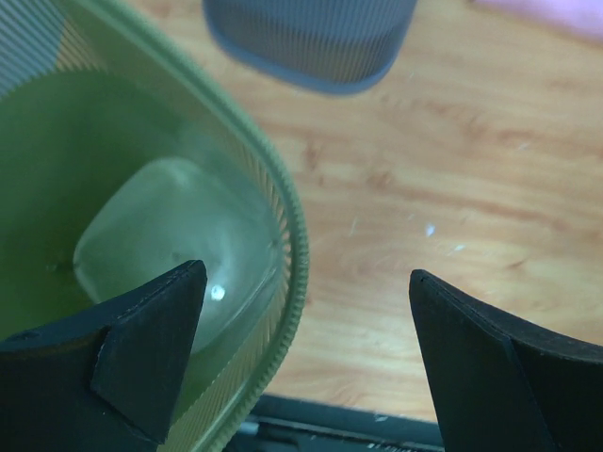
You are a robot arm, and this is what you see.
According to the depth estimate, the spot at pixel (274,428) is 42.7 cm from the camera.
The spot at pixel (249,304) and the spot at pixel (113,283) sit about 15.8 cm from each other.
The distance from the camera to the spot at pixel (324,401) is 43.0 cm.
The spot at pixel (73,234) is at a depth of 38.9 cm.
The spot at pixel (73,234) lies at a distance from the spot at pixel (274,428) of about 31.3 cm.
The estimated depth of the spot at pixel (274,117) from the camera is 44.3 cm.
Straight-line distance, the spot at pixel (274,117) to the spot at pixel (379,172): 14.3 cm.
